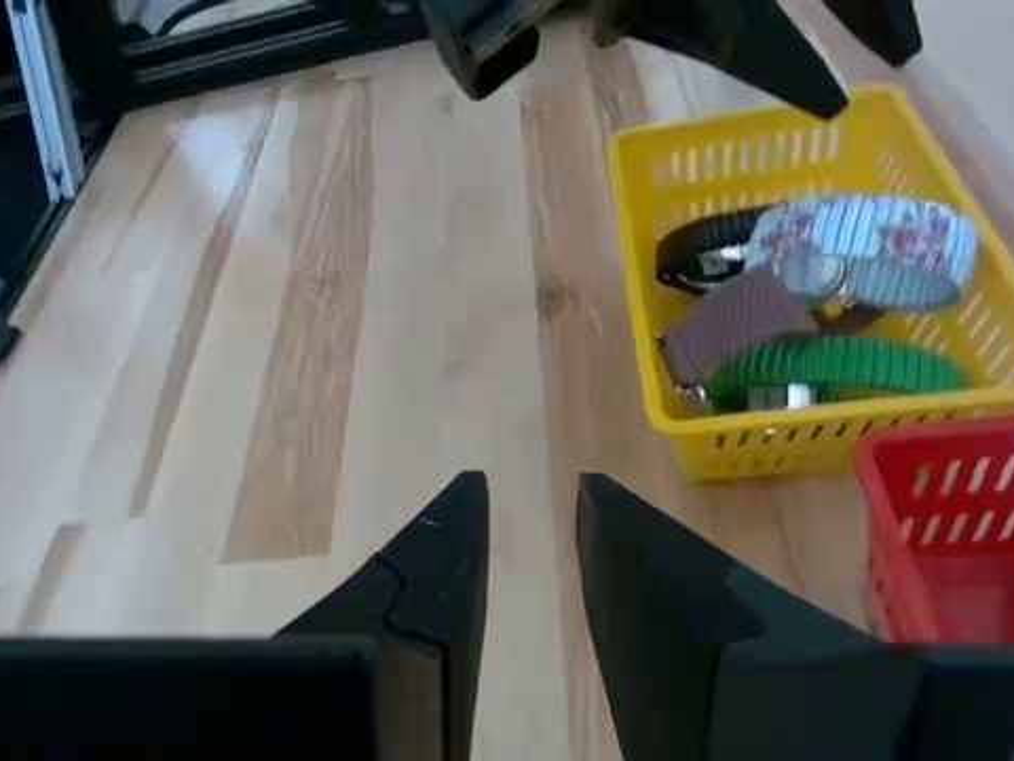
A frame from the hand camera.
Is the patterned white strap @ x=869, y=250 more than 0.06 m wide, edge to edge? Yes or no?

no

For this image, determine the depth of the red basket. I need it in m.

about 0.190 m

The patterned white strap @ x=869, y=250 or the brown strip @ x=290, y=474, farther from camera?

the brown strip

